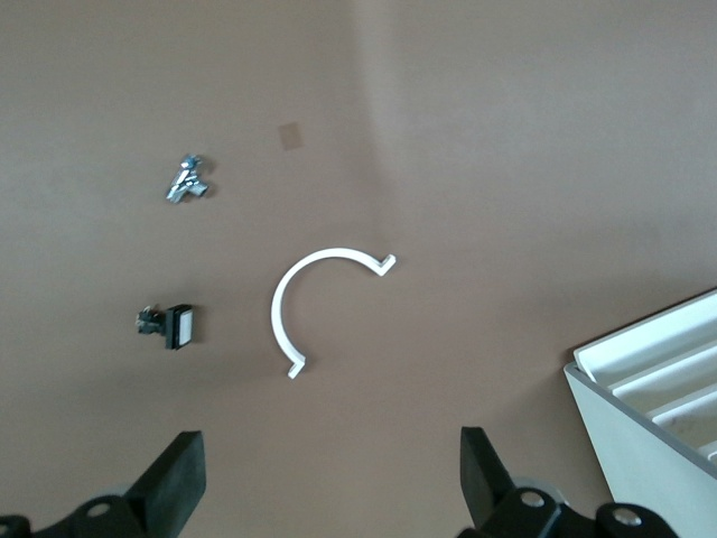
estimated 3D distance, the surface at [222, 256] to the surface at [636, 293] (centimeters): 54
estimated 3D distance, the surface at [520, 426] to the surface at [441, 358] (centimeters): 15
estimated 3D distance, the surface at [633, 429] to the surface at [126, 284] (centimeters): 60
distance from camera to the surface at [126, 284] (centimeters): 54
